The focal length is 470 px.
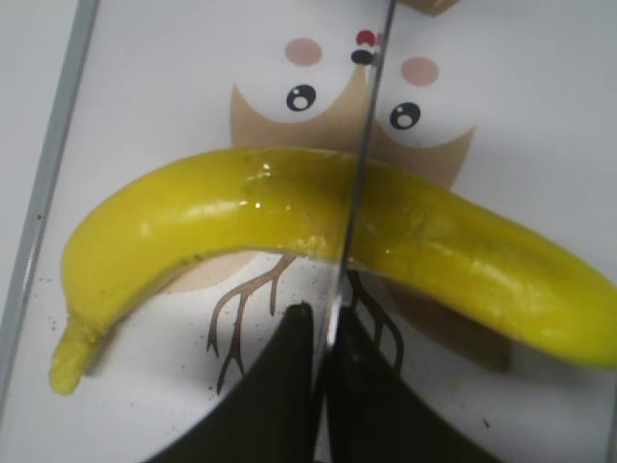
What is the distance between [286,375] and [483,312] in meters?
0.072

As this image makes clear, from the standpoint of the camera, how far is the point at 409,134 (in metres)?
0.165

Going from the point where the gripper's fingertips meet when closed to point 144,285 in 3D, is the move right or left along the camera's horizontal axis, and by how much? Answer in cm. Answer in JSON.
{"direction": "left", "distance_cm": 5.3}

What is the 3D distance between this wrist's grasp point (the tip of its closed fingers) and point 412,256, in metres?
0.036

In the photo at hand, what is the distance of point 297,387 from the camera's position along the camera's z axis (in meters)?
0.081

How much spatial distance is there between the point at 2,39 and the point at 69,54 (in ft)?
0.099

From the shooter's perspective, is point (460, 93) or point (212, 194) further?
point (460, 93)

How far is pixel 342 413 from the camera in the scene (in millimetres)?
76

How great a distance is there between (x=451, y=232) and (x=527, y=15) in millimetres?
90

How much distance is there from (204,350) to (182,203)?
5.9 cm

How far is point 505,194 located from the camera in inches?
6.43

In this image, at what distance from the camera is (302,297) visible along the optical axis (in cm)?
16.4

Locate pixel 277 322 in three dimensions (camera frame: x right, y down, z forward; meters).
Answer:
(-0.012, 0.037, 0.165)

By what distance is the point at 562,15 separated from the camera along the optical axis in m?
0.167

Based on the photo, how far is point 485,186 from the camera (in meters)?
0.164

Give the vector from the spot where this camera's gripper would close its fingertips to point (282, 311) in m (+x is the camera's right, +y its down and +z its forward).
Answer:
(-0.012, 0.000, 0.045)

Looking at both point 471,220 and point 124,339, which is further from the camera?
point 124,339

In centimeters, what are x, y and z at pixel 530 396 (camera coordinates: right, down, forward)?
(7.3, 6.0, 16.0)

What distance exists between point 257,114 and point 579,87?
112mm

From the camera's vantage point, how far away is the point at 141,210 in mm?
138

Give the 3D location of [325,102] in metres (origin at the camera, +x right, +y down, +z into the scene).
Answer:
(0.005, -0.040, 0.167)

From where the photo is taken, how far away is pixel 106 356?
6.59 inches

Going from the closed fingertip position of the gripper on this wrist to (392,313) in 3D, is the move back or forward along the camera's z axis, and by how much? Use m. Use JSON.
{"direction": "forward", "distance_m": 0.043}

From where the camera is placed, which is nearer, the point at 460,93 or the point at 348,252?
the point at 348,252

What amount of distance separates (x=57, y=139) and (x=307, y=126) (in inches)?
3.63
